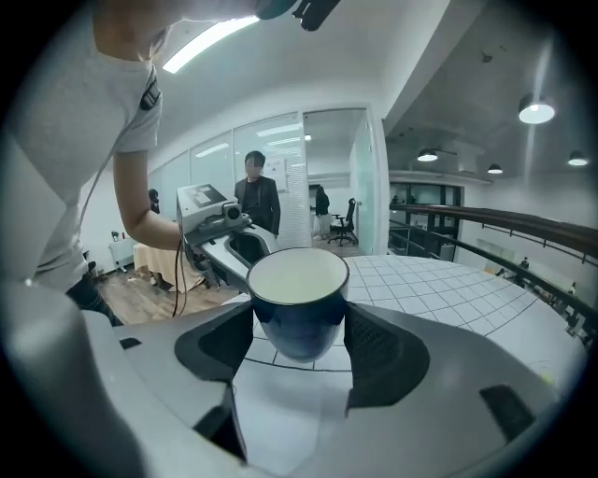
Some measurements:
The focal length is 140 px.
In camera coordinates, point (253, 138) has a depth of 1.79 metres.
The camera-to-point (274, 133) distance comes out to 1.71 metres.
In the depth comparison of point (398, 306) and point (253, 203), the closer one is point (398, 306).
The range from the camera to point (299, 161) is 1.75 metres.
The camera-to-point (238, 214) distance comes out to 0.18 metres.
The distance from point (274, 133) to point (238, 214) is 2.12 metres.
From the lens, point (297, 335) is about 0.08 metres away.
